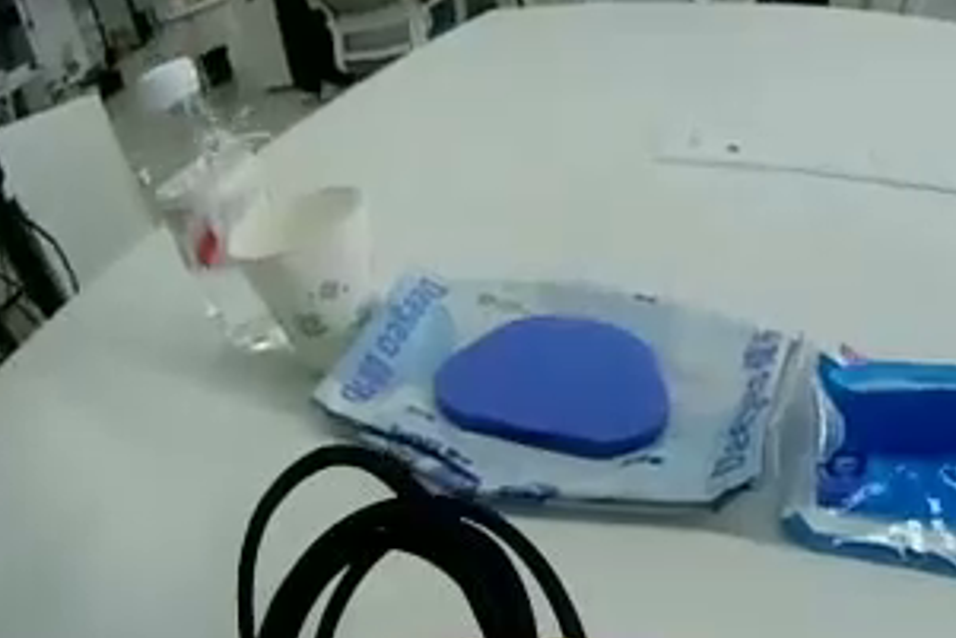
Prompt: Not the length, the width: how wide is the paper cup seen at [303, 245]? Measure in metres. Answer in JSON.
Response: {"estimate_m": 0.064}

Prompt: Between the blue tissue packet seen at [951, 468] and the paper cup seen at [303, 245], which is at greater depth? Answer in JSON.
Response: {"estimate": "paper cup"}

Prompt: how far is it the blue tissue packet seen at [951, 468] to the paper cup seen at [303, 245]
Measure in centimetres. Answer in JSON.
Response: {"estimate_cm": 30.4}

